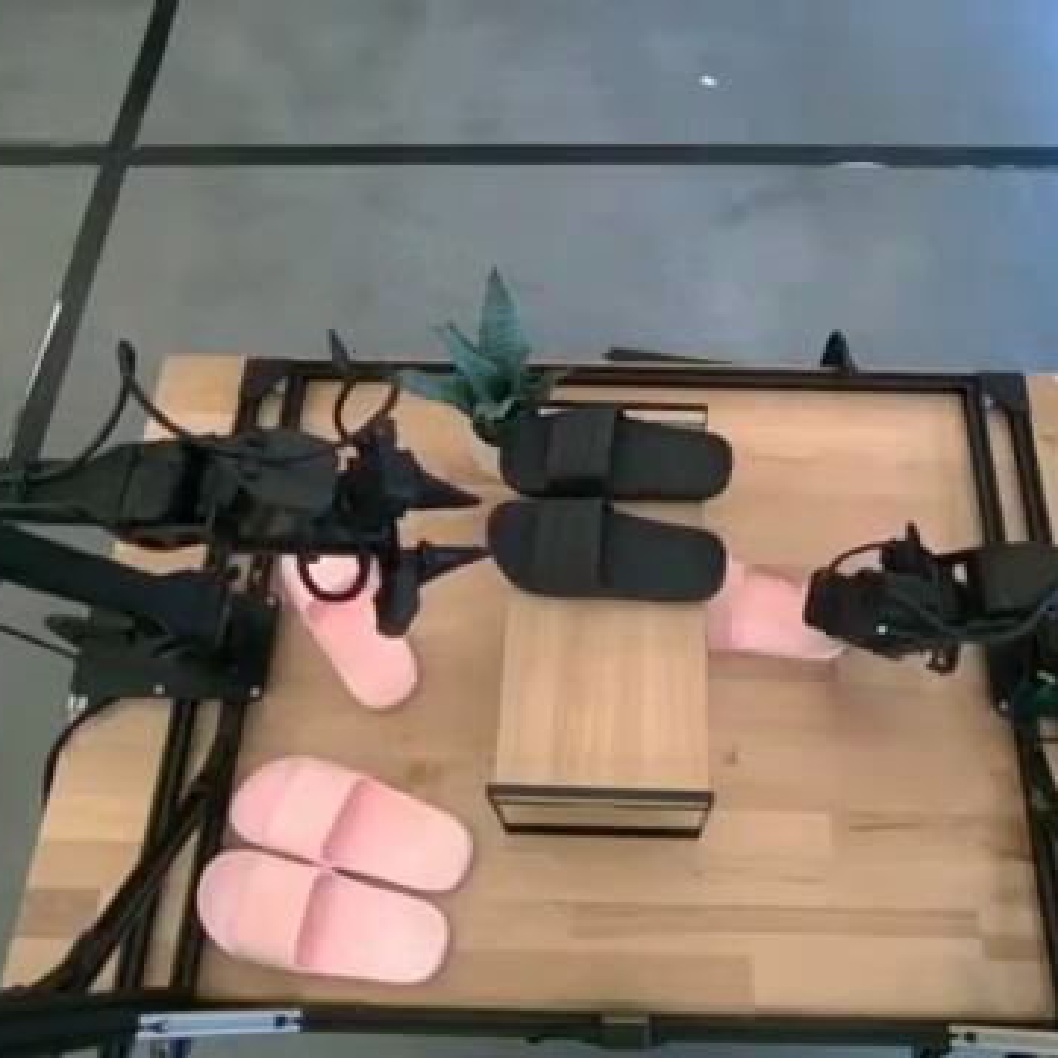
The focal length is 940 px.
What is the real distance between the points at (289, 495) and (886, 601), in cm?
51.5
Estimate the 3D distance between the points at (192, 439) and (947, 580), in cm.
64.2
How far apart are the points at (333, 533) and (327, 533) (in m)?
0.004
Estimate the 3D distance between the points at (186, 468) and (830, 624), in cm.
61.3
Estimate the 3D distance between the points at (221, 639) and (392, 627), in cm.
31.3
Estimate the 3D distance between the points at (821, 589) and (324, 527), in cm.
50.0
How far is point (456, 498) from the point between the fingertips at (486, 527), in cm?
3.5
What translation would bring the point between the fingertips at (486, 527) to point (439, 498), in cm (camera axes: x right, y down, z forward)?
-3.9, -2.5, -0.6
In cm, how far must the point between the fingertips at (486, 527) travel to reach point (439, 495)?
4.8
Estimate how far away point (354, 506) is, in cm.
70.3
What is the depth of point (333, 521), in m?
0.71
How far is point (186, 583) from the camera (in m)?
0.91
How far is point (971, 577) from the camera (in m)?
0.83
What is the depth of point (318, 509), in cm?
70.8
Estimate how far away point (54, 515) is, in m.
0.69
